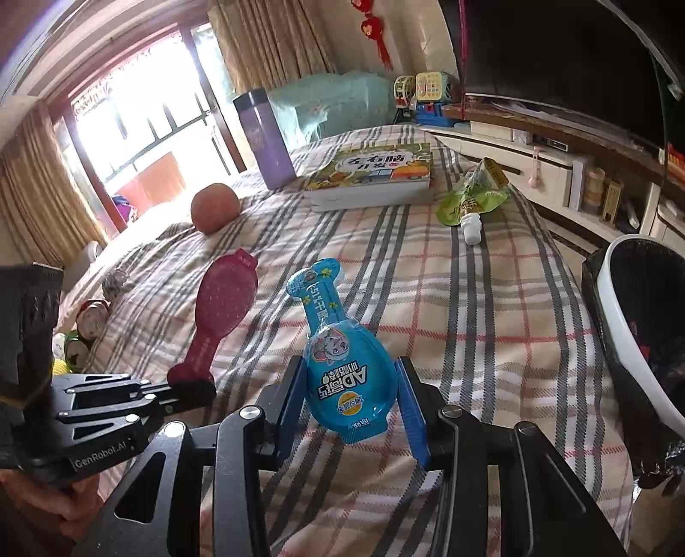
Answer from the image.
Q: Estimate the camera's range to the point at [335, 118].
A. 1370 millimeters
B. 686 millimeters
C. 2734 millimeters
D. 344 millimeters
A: A
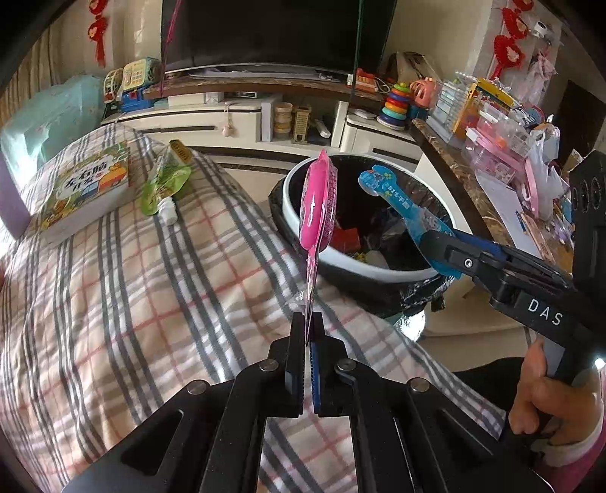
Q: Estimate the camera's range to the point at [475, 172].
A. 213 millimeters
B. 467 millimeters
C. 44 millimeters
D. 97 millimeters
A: B
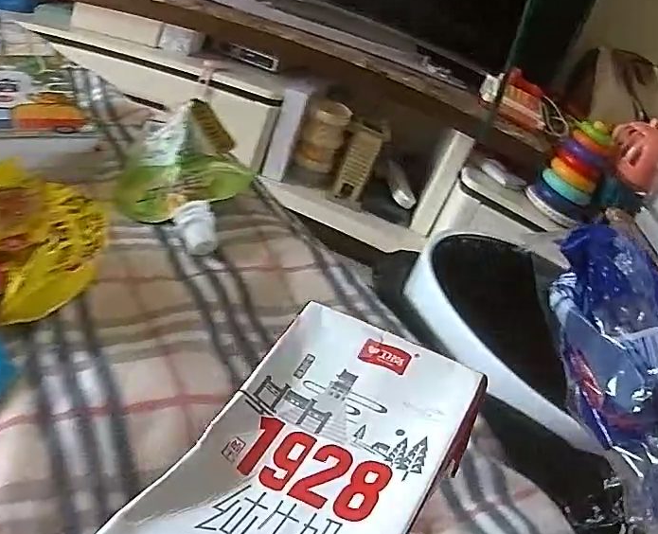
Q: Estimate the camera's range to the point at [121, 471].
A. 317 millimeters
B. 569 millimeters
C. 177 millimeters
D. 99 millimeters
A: C
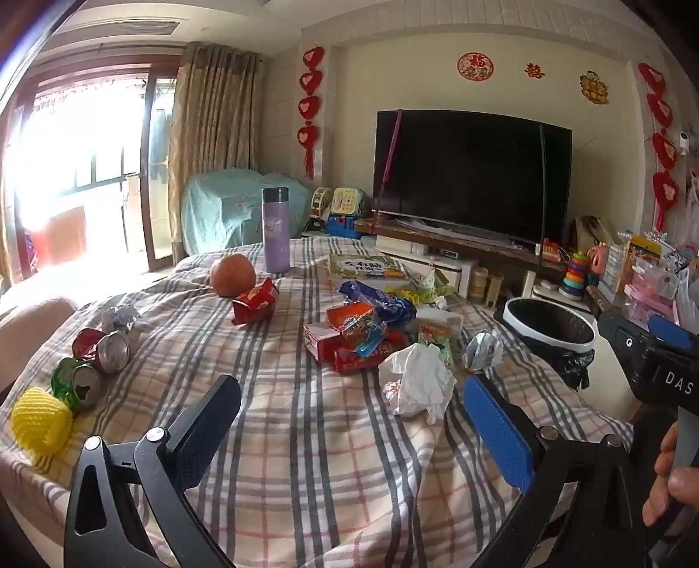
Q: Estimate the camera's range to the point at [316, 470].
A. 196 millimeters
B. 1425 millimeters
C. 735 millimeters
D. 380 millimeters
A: A
